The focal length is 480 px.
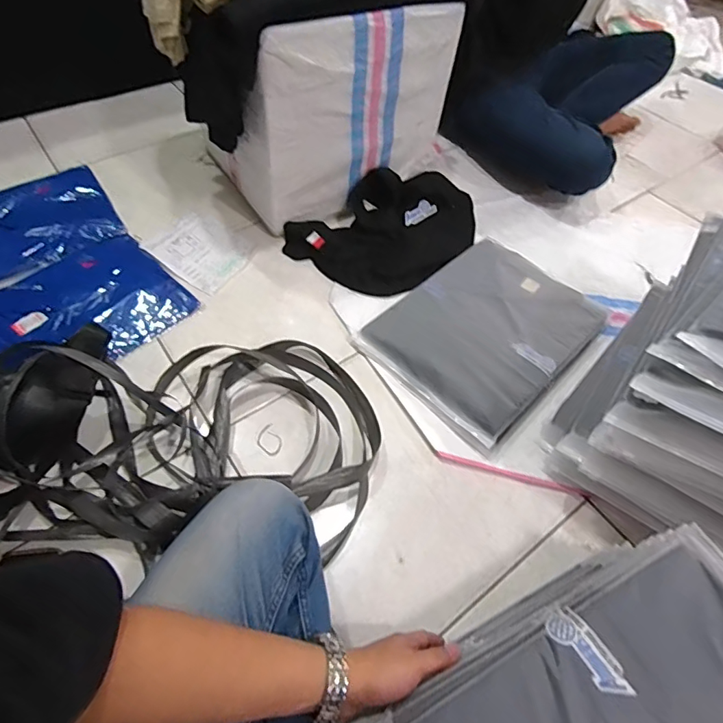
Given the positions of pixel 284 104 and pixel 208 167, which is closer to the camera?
pixel 284 104

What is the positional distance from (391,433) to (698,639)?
1.371ft

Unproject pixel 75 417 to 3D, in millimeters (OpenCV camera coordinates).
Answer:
(-395, 77, 654)

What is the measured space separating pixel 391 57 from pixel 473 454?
2.229ft

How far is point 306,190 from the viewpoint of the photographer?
3.021 feet

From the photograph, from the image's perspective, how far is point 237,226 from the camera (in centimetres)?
99.4

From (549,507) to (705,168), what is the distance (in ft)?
3.819

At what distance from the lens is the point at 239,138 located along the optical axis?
85.8 centimetres

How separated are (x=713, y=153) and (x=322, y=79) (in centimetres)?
120.3

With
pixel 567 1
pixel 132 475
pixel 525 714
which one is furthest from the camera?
pixel 567 1

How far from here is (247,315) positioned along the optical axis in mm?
864

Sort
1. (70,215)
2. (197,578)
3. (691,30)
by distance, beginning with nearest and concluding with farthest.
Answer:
1. (197,578)
2. (70,215)
3. (691,30)

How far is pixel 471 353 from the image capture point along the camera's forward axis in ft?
2.618

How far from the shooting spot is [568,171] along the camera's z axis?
3.505ft

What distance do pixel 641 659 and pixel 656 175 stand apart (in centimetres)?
125.5

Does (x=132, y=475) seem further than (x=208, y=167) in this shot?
No

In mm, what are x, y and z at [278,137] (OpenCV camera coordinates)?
(-143, -385, 796)

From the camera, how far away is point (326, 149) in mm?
864

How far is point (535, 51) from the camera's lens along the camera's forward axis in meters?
1.169

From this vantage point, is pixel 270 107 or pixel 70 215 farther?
pixel 70 215

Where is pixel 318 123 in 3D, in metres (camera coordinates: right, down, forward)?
(-0.076, -0.417, 0.810)

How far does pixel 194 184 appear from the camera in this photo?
1057 millimetres
